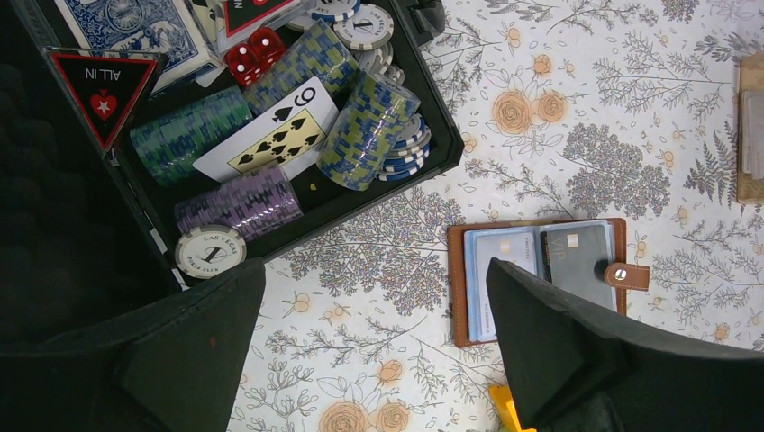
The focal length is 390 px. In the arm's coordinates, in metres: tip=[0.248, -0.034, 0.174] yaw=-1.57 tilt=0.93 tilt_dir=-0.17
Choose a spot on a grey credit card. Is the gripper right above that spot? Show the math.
Grey credit card: at (577, 256)
Going straight down, the gripper lands at: (333, 251)
Gap right in the image: about 0.207 m
Gap up in the image: about -0.004 m
Image right, in the arm's axes = (cos(yaw), sin(yaw)) = (cos(-1.57), sin(-1.57)) = (0.001, -1.000)
Image up, in the arm's axes = (-sin(yaw), cos(yaw)) = (1.000, 0.001)
Move = gap right * image right + gap up * image up = 0.207 * (0.001, -1.000) + (-0.004) * (1.000, 0.001) = (-0.004, -0.207) m
New position = tip + move = (0.248, -0.034) + (-0.004, -0.207) = (0.244, -0.241) m
Distance to move = sqrt((-0.004)^2 + (-0.207)^2) = 0.207 m
Lined up (within 0.02 m)? 0.207 >= 0.02, so no
